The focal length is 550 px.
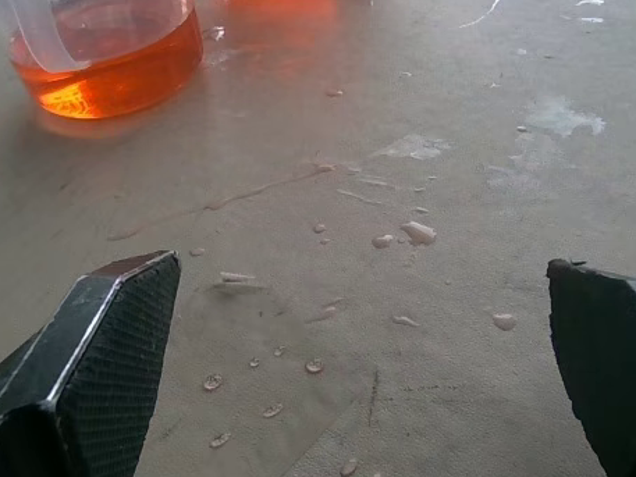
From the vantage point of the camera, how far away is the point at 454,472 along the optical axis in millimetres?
109

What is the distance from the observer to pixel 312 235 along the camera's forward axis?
0.159 metres

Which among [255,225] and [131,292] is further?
[255,225]

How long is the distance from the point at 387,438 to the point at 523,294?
0.164 ft

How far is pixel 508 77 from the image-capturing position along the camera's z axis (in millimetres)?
203

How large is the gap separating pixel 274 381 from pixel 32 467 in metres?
0.073

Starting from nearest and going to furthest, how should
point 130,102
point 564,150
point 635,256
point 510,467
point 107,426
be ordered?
point 107,426 → point 510,467 → point 635,256 → point 564,150 → point 130,102

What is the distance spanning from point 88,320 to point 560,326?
7.7 centimetres

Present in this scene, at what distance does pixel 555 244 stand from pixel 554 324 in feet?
0.171

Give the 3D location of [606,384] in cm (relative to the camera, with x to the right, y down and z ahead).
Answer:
(4.3, 2.2, 8.2)

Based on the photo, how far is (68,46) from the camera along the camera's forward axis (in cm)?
19.3

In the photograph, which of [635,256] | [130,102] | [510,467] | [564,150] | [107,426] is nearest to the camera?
[107,426]

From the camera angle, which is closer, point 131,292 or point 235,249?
point 131,292

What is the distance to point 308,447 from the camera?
0.116 meters

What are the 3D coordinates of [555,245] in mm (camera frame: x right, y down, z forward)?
(62, 2, 145)

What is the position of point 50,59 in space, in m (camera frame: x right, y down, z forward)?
(-0.096, -0.064, 0.195)

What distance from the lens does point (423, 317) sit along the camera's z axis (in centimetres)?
13.5

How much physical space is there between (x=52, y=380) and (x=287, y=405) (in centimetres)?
7.1

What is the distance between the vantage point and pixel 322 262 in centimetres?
15.2

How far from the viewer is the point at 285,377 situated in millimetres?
129

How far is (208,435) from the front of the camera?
0.396 ft

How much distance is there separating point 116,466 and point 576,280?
0.077m
